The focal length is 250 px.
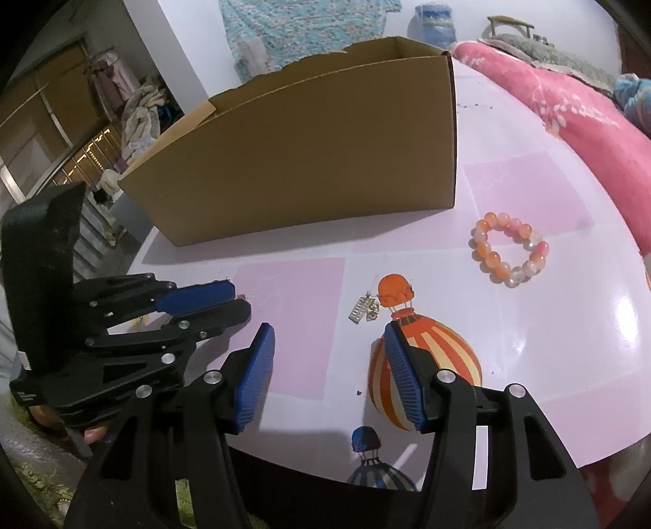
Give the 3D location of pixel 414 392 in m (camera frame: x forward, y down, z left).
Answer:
(0.071, 0.041, -0.027)

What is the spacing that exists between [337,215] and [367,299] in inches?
2.93

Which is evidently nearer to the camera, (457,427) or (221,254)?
(457,427)

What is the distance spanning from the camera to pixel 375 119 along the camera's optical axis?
119 mm

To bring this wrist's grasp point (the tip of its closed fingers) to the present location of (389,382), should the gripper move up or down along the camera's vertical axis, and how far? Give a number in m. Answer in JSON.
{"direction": "down", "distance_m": 0.023}

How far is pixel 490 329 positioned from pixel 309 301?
4.40 inches

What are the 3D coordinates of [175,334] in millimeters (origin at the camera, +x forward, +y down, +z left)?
(105, 34, 79)

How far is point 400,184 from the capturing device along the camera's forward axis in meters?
0.156

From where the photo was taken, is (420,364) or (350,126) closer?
(420,364)

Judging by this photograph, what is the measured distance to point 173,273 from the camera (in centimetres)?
23.1

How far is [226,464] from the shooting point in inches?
1.74

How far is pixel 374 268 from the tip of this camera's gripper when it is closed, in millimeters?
53

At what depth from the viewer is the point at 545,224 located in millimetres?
126

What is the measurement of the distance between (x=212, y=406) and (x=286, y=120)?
141 mm

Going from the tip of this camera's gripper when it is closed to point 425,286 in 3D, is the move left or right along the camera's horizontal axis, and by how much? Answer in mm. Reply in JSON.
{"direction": "right", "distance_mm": 54}

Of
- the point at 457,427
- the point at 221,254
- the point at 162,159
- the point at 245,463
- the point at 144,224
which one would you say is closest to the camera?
the point at 457,427

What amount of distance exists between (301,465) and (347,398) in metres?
0.047

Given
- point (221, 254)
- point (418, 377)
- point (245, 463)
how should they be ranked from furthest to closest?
point (221, 254) > point (245, 463) > point (418, 377)

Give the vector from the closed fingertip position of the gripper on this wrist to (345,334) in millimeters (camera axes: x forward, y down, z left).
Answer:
(11, 2, -6)

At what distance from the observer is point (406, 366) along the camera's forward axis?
0.274 ft

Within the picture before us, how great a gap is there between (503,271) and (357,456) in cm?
13.0

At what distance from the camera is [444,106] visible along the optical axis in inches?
4.12

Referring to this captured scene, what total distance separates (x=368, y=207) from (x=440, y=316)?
0.309ft

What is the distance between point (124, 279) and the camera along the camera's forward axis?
0.139m

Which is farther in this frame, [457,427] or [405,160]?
[405,160]

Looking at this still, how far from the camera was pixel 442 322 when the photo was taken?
12.6 centimetres

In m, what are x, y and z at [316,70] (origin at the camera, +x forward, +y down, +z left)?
(0.253, -0.258, 0.022)
